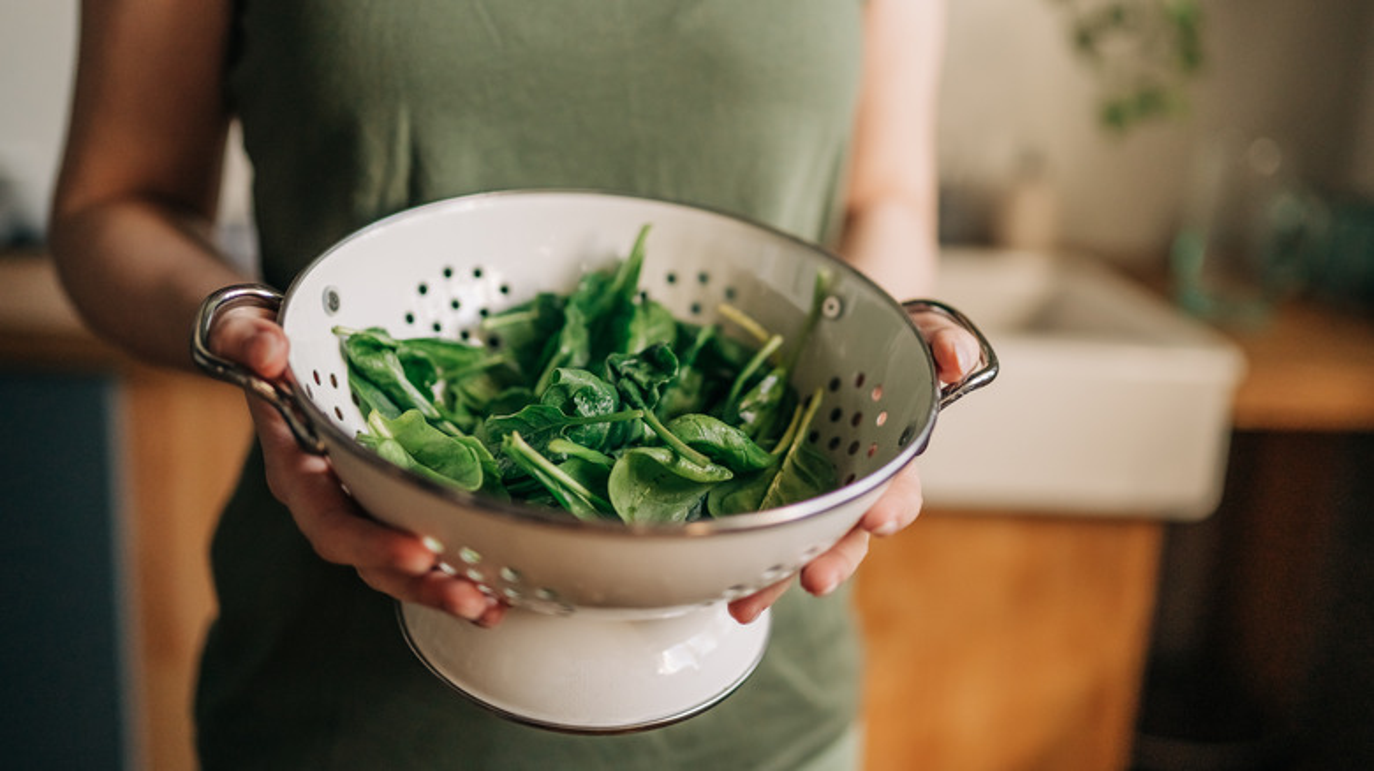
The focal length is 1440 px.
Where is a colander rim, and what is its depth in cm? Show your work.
Position in the image: (620, 527)
Endpoints: (277, 315), (927, 432)
Size in the image = sqrt((927 - 277)^2 + (432 - 315)^2) = 660 px
True size ≈ 22.3 cm
Distance from the camera = focal length * true size / size in the image = 1440 * 22.3 / 660 = 48.7 cm
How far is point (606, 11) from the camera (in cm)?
71.9
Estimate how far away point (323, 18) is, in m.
0.688
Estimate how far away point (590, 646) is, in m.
0.584
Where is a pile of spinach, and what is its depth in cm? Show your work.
Position in the image: (599, 405)
Endpoints: (349, 384), (811, 419)
Size in the image = sqrt((811 - 349)^2 + (419 - 384)^2) = 463 px
True size ≈ 20.1 cm
Distance from the camera = focal length * true size / size in the image = 1440 * 20.1 / 463 = 62.5 cm
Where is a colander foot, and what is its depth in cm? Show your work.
Position in the image: (589, 666)
Endpoints: (413, 648), (754, 666)
Size in the image = sqrt((754 - 413)^2 + (666 - 648)^2) = 341 px
True size ≈ 13.9 cm
Distance from the camera = focal length * true size / size in the image = 1440 * 13.9 / 341 = 58.7 cm
